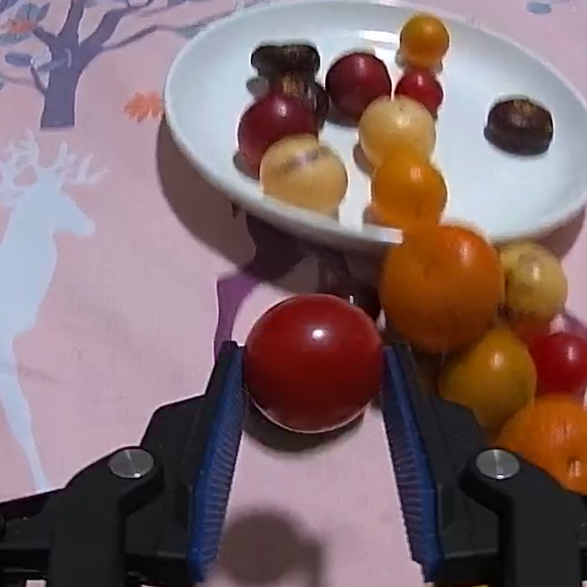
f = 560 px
need width of the red cherry tomato at (312, 354)
(in cm) Just the number.
=> 2.9
What is the true 3D distance from the red cherry tomato at (312, 354) to the white plate at (503, 194) in cm? Just the number.
=> 21.5
